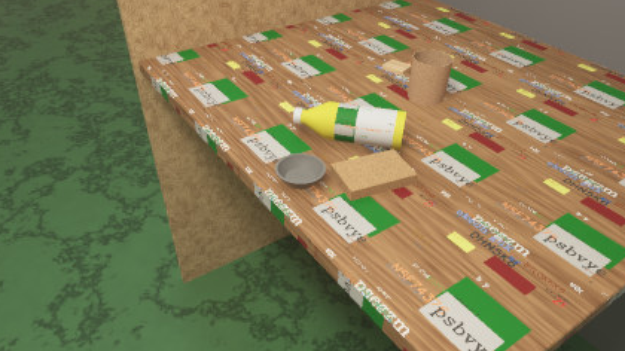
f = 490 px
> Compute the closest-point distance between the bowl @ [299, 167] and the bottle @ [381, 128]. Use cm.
6.5
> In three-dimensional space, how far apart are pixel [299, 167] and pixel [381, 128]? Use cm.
15.2
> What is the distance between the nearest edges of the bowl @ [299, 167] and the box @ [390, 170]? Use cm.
1.3
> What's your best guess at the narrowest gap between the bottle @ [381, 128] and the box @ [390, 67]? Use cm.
24.6
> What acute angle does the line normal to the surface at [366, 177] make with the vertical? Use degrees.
1
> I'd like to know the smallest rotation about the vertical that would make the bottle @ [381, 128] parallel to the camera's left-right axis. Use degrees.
13
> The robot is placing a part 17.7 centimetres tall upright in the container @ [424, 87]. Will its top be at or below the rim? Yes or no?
No
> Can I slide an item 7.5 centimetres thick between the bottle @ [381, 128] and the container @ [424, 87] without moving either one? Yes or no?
Yes
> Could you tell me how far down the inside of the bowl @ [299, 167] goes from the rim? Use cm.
1.8
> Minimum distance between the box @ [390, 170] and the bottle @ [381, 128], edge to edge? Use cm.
0.8
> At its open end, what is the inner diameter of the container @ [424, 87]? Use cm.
7.4
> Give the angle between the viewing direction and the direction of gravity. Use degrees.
53
